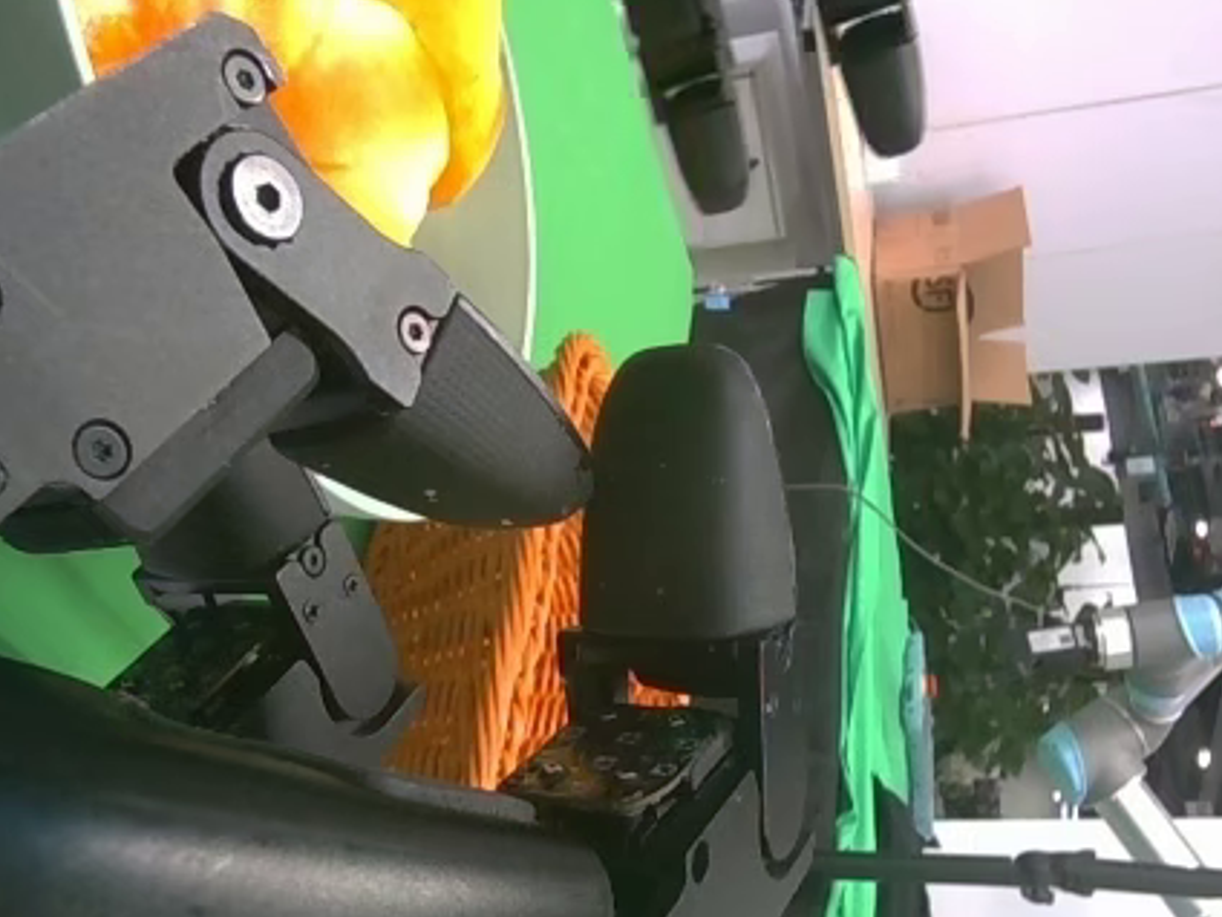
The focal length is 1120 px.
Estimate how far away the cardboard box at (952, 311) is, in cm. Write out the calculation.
Physical size: about 44.4 cm
Endpoints: (952, 209), (952, 405)
Size in pixels = 405 - 209 = 196 px
Distance from the camera = focal length * physical size / size in pixels = 1120 * 44.4 / 196 = 253.7 cm
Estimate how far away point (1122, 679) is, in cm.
134.8
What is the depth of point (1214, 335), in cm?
289.3
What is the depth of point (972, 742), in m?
4.663
